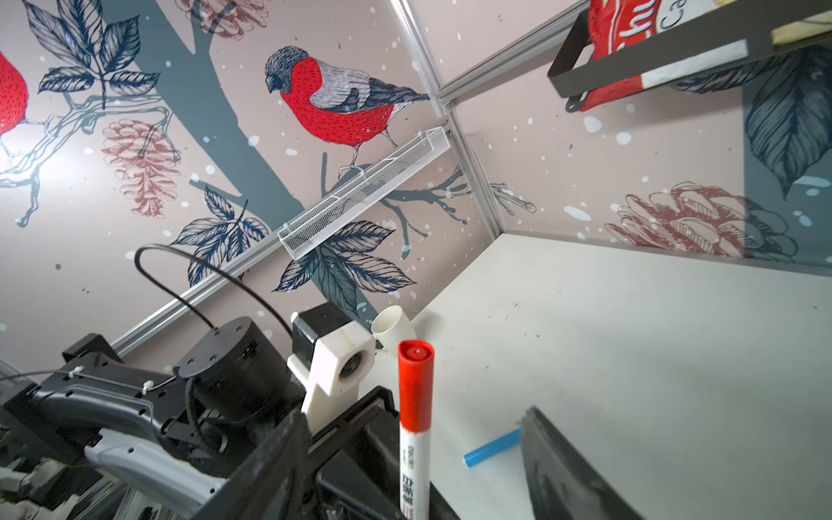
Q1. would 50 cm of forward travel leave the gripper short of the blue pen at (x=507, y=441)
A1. No.

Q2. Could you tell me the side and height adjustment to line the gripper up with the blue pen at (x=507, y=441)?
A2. Right: 13.3 cm / down: 32.5 cm.

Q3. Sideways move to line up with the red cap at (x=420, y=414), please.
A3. Right: 0.2 cm.

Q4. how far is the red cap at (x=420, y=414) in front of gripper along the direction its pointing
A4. Around 1.4 cm.

